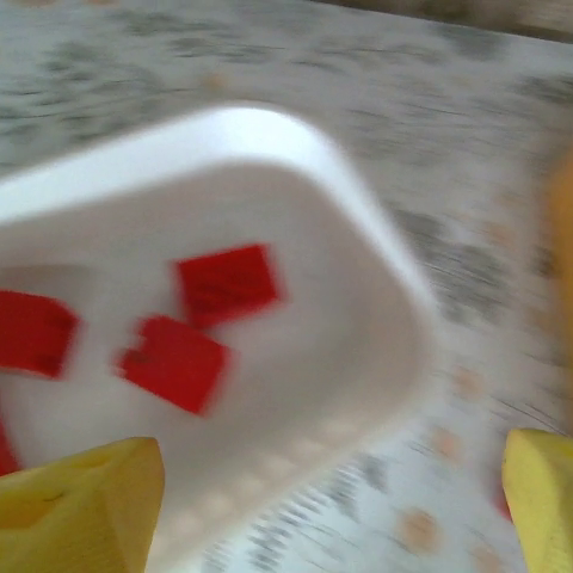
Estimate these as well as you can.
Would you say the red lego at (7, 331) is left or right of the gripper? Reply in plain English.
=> Aligning the TCP with the red lego at (7, 331) requires a shift to the left.
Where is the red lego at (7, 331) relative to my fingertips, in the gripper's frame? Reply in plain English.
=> In gripper coordinates, the offset from the fingertips to the red lego at (7, 331) is 5.3 in to the left, 1.1 in down and 3.7 in forward.
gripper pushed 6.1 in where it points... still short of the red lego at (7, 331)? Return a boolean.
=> False
